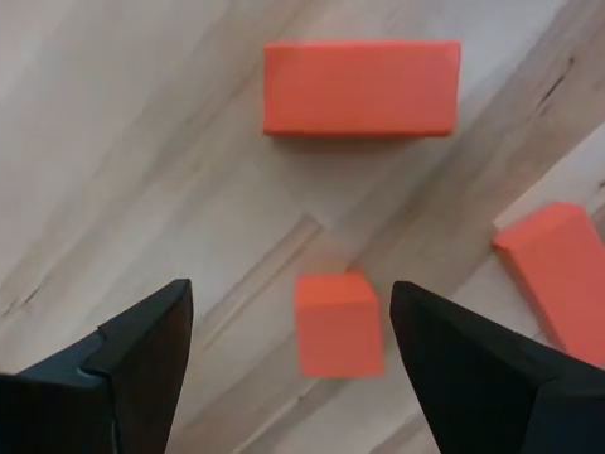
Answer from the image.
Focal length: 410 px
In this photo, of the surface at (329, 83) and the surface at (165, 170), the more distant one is the surface at (165, 170).
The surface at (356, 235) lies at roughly 15.9 centimeters from the camera.
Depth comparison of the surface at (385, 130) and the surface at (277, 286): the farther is the surface at (277, 286).
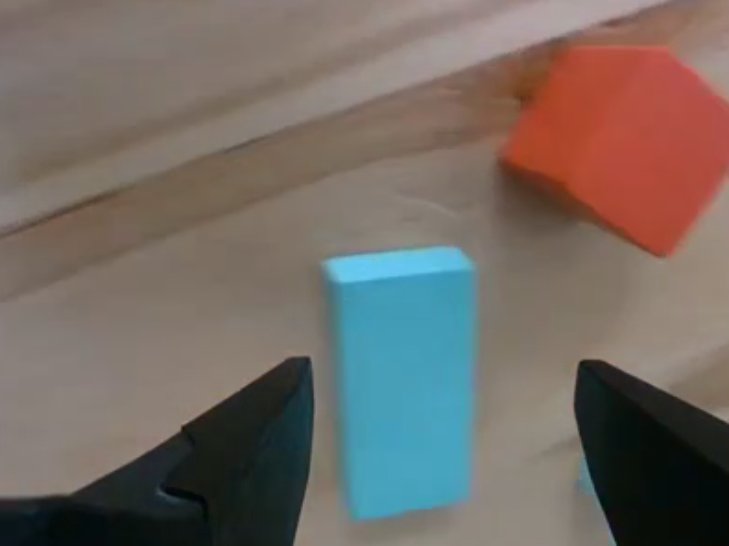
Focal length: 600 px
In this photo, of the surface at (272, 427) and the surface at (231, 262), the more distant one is the surface at (231, 262).
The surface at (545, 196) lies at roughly 12.9 centimeters from the camera.
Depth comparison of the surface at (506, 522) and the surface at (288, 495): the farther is the surface at (506, 522).
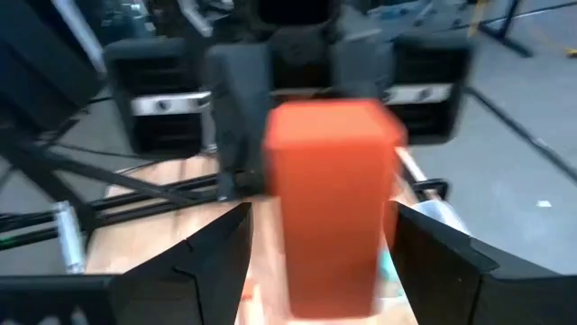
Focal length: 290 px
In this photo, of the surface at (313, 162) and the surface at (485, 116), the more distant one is the surface at (485, 116).
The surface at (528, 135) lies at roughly 196.1 centimeters from the camera.
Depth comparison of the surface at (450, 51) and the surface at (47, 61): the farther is the surface at (47, 61).
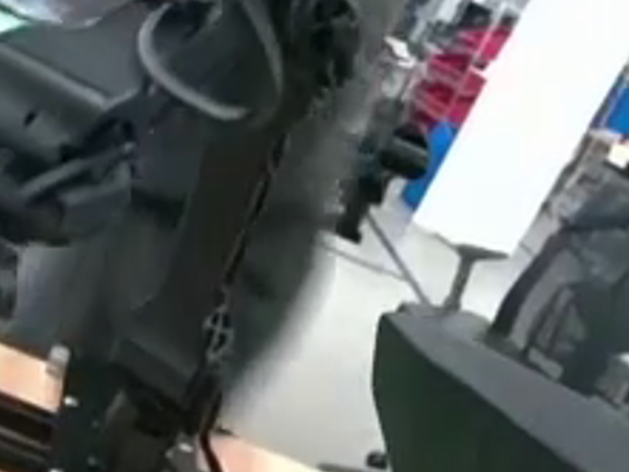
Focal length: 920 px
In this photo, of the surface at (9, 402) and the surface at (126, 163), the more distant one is the surface at (9, 402).
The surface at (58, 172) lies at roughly 25.3 centimeters from the camera.
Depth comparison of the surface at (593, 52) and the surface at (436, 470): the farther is the surface at (593, 52).
